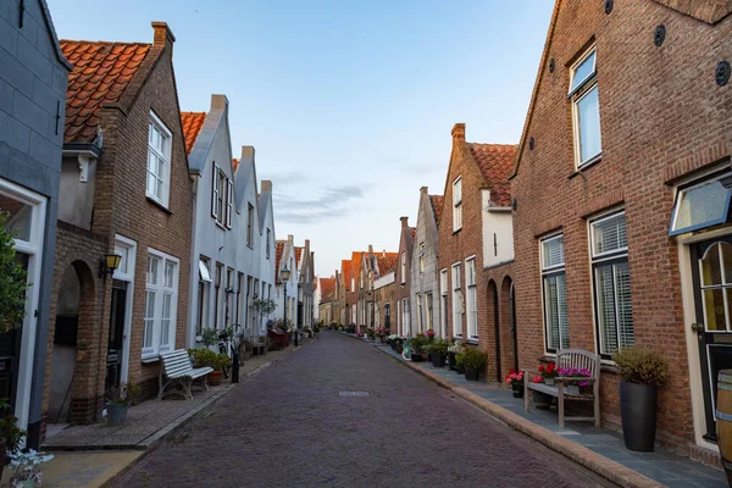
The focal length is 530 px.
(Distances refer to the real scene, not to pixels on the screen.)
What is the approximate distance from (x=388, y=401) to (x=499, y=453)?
4.06 m

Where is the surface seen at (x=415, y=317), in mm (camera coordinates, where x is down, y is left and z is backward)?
(3259, -2182, -23297)

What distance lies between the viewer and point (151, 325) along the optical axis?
1094cm

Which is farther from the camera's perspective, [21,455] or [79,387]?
[79,387]

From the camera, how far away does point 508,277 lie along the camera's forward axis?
488 inches

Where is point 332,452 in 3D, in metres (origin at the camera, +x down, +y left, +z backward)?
(2.59, 0.42, -6.56)

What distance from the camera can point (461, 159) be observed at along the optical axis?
15938 millimetres

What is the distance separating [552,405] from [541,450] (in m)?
2.40

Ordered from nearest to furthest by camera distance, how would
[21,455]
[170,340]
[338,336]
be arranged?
1. [21,455]
2. [170,340]
3. [338,336]

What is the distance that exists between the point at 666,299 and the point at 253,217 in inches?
701

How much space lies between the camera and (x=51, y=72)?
6777 millimetres

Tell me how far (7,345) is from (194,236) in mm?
7331

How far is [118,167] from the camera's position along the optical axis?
8867 mm

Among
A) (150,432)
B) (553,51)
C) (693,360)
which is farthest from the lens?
(553,51)

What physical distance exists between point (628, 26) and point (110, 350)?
952 centimetres

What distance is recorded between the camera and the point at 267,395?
439 inches

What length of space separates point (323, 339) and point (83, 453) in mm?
33779

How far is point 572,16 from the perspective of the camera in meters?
9.05

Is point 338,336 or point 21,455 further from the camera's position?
point 338,336

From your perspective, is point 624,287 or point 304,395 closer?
point 624,287

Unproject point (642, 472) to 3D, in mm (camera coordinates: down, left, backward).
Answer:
(2303, -2782, -5312)

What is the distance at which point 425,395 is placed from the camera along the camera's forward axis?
37.4 ft

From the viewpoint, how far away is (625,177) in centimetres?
719
